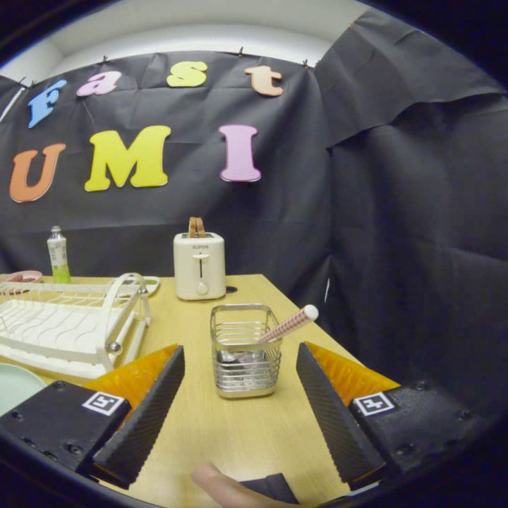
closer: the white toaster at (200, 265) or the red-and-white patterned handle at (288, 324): The red-and-white patterned handle
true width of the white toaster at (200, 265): 121 millimetres
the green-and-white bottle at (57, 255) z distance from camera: 505 millimetres
